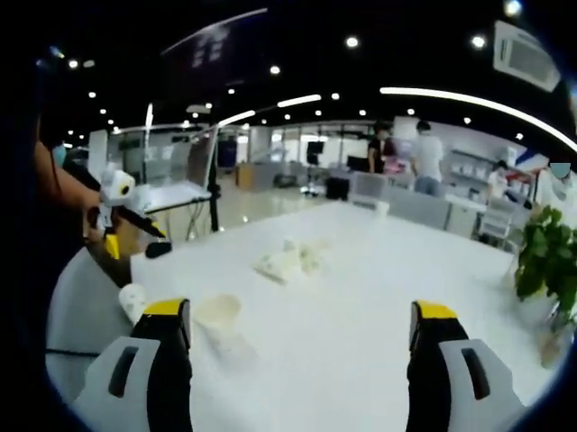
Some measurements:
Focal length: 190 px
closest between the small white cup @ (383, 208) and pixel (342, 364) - Pixel (342, 364)
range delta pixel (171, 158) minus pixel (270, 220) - 371.4 cm
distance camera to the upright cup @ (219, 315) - 21.8 cm
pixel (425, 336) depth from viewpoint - 6.2 cm
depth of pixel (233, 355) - 23.6 cm
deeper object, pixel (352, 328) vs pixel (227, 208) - Pixel (227, 208)
